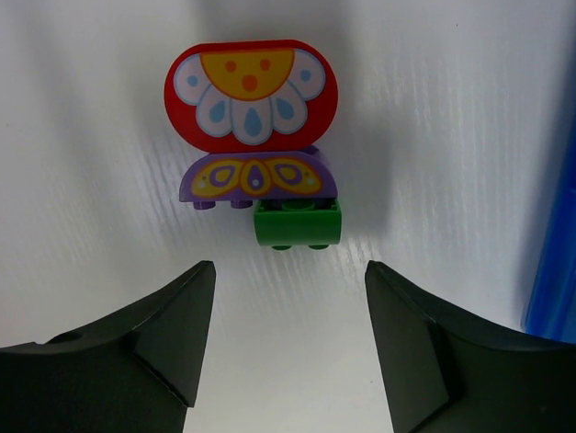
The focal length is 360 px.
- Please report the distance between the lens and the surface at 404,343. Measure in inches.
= 4.0
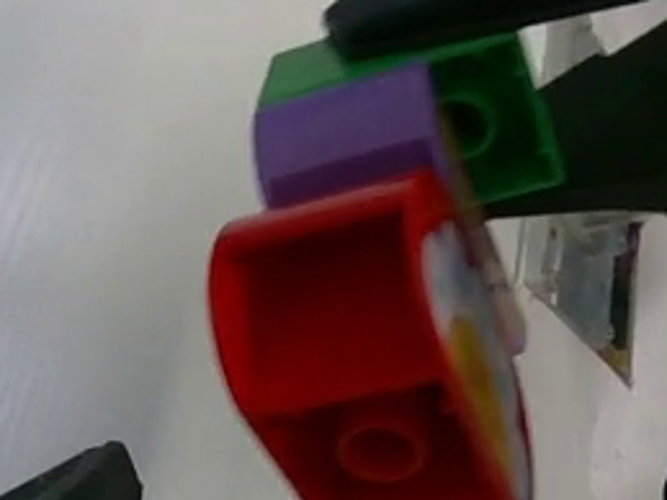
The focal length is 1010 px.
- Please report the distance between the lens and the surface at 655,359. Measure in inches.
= 24.7
